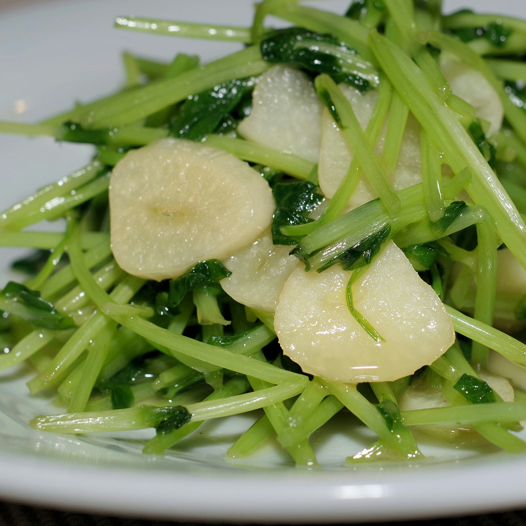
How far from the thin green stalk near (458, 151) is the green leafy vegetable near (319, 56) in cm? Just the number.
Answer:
2.4
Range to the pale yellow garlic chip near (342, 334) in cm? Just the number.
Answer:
11.6
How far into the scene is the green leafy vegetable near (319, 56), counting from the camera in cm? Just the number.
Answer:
13.5
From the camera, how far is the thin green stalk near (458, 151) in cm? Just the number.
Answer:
12.3
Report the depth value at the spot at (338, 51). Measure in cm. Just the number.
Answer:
13.5
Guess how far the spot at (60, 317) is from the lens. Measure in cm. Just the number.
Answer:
13.5
